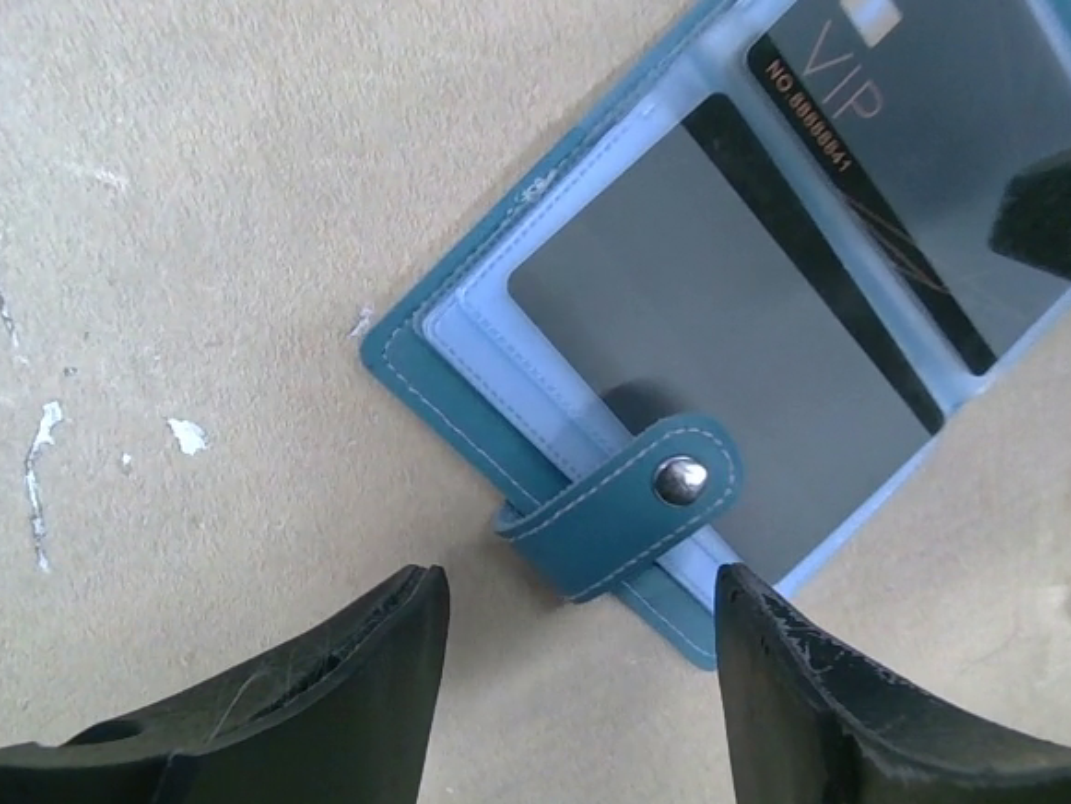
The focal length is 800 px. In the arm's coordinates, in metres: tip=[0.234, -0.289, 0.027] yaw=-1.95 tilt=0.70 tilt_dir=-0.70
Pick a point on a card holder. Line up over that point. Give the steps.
Card holder: pixel (708, 318)
Going straight down, the gripper lands at: (578, 584)
Gap right in the picture ≈ 0.027 m
Gap up in the picture ≈ 0.049 m
Picture right, in the arm's axes = (cos(yaw), sin(yaw)) = (cos(-1.95), sin(-1.95)) = (-0.370, -0.929)
Picture up, in the arm's axes = (-sin(yaw), cos(yaw)) = (0.929, -0.370)
Move = gap right × picture right + gap up × picture up = 0.027 × (-0.370, -0.929) + 0.049 × (0.929, -0.370) = (0.036, -0.043) m
Target = tip + move = (0.234, -0.289) + (0.036, -0.043) = (0.270, -0.332) m
Distance to move = √(0.036² + (-0.043)²) = 0.056 m
Already lined up (within 0.02 m)? 0.056 ≥ 0.02, so no
